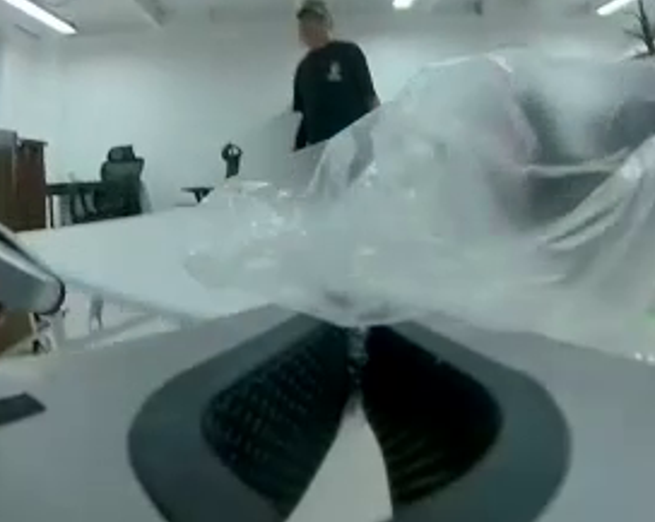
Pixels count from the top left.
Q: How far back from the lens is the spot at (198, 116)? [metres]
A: 3.994 metres
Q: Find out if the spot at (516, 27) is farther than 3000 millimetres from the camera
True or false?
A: true
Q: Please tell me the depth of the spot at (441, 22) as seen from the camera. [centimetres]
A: 379.8 centimetres
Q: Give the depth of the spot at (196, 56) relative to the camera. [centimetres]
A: 380.2 centimetres
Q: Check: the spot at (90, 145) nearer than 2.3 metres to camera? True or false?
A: false
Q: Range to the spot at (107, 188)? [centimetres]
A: 350.9 centimetres
